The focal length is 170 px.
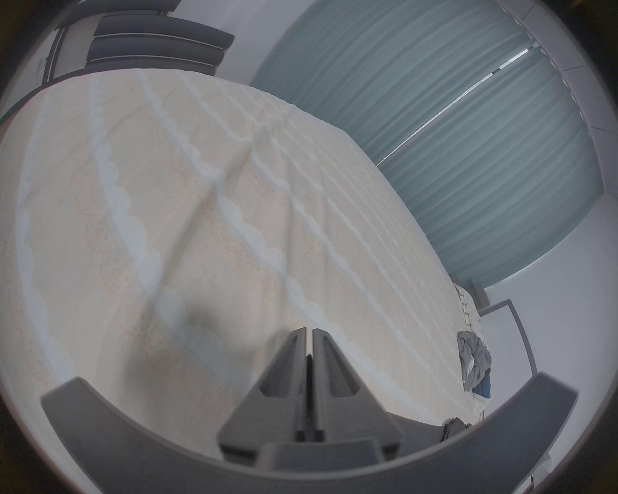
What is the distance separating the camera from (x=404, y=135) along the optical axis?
1065 mm

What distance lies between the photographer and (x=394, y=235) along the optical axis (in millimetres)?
396

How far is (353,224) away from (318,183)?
0.277 feet

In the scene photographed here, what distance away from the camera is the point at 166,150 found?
0.11 metres

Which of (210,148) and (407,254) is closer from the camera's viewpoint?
(210,148)

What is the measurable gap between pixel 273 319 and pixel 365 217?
0.27m

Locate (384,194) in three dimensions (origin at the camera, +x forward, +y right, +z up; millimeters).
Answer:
(613, 305, 209)

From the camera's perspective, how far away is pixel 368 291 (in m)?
0.20

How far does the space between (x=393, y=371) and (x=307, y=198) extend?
9.38 inches

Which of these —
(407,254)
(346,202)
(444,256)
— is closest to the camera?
(346,202)

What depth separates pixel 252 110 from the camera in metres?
0.25

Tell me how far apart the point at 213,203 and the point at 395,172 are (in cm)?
151.4

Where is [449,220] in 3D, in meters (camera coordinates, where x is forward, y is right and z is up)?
(1.186, 1.247, 0.240)

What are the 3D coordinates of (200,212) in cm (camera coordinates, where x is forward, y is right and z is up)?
(10.4, -7.5, 2.4)

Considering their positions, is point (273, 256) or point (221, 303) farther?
point (273, 256)

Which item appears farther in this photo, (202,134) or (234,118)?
(234,118)

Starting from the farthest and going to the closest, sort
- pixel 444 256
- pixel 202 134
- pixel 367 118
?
pixel 444 256 > pixel 367 118 > pixel 202 134

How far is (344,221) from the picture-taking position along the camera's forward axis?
24.4 cm

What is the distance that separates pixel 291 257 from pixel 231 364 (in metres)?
0.09

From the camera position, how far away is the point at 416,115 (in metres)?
0.94

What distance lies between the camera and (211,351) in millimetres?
74

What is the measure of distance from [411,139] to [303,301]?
5.047ft

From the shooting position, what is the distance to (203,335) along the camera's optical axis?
7.6 cm
